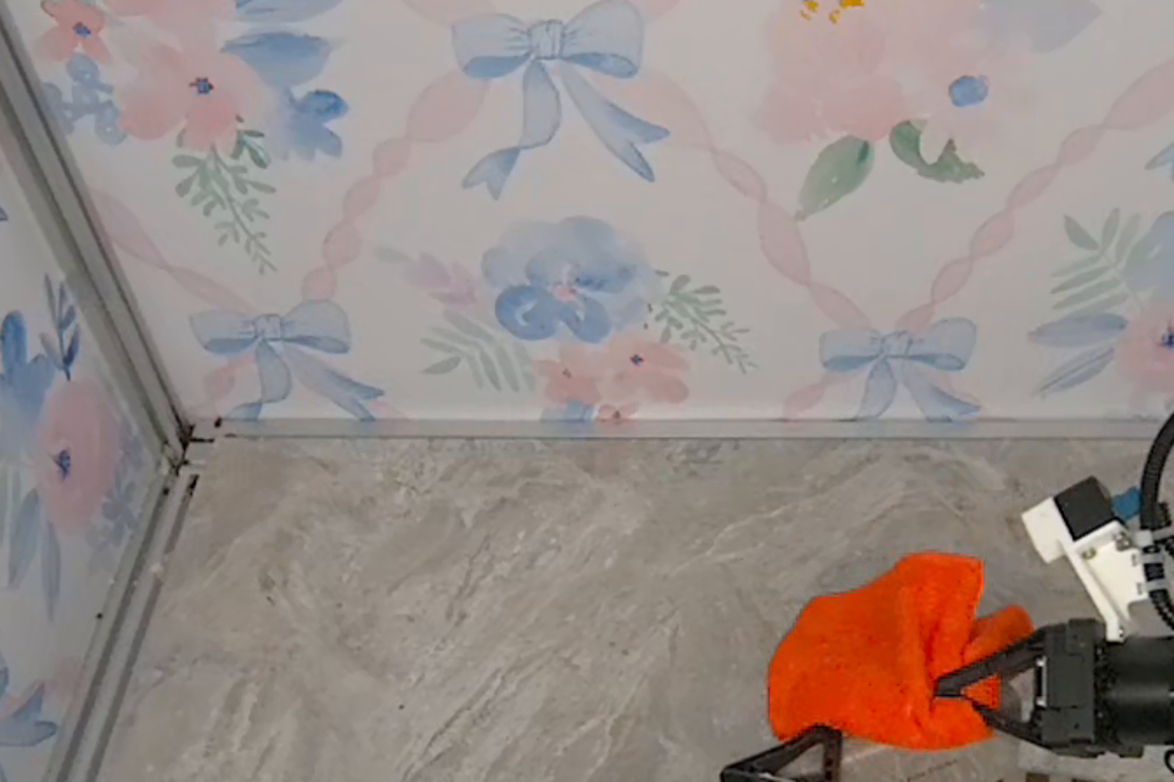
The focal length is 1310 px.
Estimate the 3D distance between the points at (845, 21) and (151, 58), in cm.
52.2
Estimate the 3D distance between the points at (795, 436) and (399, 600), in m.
0.397
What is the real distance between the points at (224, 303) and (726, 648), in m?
0.544
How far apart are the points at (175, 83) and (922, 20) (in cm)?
56.7
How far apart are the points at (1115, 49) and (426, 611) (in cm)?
70.7
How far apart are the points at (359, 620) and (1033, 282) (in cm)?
65.2
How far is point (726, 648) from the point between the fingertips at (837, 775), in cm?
33.3
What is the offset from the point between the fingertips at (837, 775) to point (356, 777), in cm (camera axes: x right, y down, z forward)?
-34.9, 4.1, 24.6
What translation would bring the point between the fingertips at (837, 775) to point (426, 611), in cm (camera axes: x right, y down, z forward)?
-31.8, -8.3, 34.8
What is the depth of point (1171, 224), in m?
1.107
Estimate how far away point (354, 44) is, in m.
0.983
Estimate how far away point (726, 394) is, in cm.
124.3
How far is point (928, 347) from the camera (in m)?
1.206
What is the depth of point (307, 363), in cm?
121.4
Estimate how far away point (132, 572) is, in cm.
118.5
